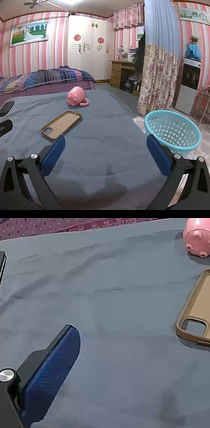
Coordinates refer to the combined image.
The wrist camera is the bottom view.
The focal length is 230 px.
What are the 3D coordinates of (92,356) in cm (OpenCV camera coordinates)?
(-1.5, 3.9, 26.8)

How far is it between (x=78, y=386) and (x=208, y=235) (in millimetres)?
318

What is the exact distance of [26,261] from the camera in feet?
1.494

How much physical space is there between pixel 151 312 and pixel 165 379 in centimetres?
10.5

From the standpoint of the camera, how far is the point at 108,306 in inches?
12.91

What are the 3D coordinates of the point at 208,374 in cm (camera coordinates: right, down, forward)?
(10.1, 5.7, 22.2)

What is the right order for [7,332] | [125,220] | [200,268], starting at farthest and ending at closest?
1. [125,220]
2. [200,268]
3. [7,332]

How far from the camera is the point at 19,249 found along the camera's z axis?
0.495 meters

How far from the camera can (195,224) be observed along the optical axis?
0.361 metres

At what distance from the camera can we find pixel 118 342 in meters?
0.278

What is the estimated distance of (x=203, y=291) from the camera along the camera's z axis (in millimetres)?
313

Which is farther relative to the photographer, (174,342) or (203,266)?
(203,266)

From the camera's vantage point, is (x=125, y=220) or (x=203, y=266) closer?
(x=203, y=266)

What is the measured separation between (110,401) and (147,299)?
161mm

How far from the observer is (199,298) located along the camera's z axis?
303mm

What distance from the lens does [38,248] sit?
0.484 m

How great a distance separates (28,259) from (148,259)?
0.814 ft
